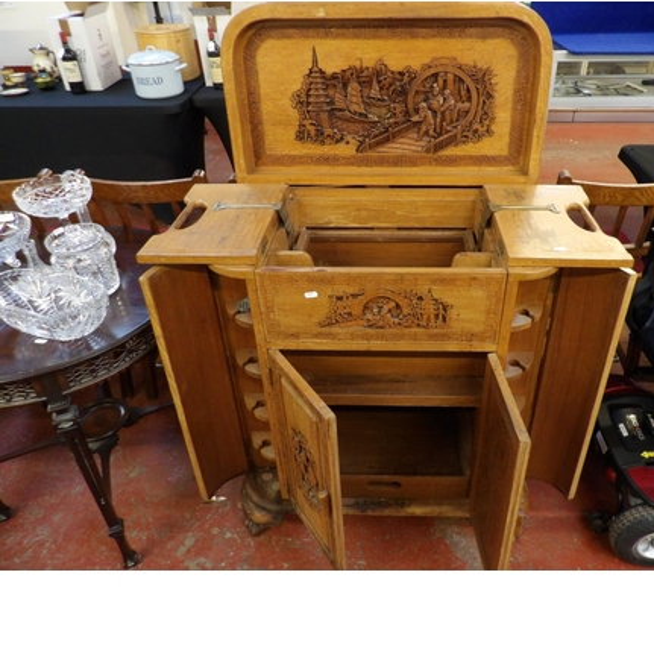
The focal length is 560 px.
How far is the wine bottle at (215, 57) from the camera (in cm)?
285.5
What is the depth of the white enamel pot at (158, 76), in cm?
277.9
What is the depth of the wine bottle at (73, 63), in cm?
283.0
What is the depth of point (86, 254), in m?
1.549
